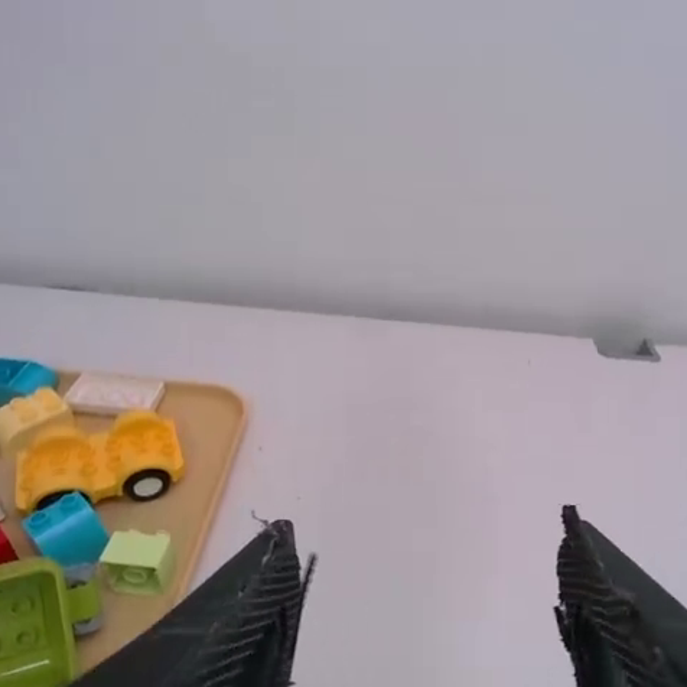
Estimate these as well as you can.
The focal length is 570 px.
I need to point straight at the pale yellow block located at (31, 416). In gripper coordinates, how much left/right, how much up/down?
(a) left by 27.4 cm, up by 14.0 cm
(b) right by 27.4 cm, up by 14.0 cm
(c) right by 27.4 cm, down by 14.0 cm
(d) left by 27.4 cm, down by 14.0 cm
(d) left by 27.4 cm, down by 14.0 cm
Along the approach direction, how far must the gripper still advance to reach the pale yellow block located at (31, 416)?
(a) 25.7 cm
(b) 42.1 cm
(a) 25.7 cm
